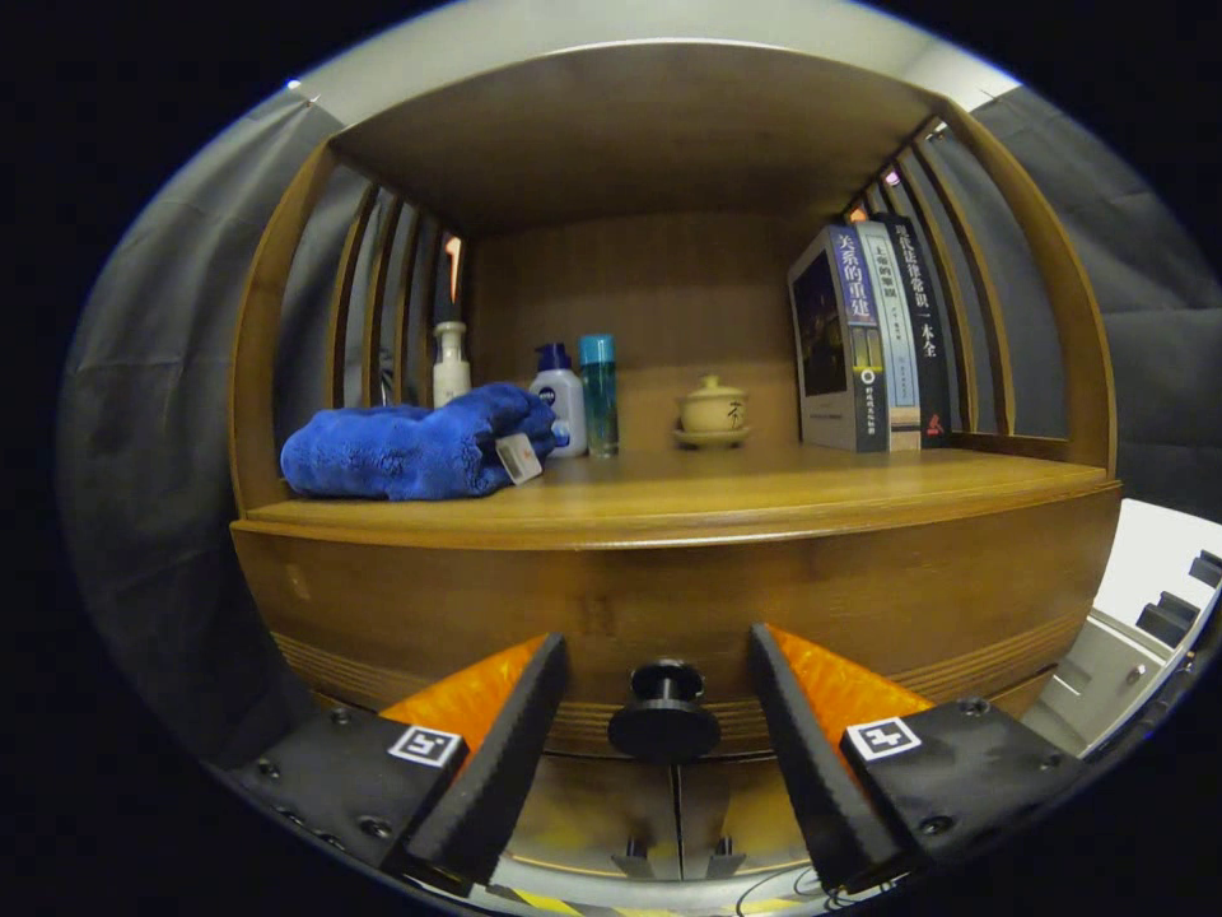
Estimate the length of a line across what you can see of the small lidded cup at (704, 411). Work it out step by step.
Actual size ≈ 7.0 cm
Opposite edges: (678, 414), (745, 408)
Apparent size = √((745 - 678)² + (414 - 408)²) = 67 px
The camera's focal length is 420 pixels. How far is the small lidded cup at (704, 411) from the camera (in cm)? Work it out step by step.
Depth = focal length × actual size / apparent size = 420 × 7.0 / 67 = 43.9 cm
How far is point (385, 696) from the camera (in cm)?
17.3
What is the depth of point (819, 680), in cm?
10.3
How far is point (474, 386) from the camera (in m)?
0.51
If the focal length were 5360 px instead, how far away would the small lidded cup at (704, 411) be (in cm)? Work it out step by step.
Depth = focal length × actual size / apparent size = 5360 × 7.0 / 67 = 560.0 cm
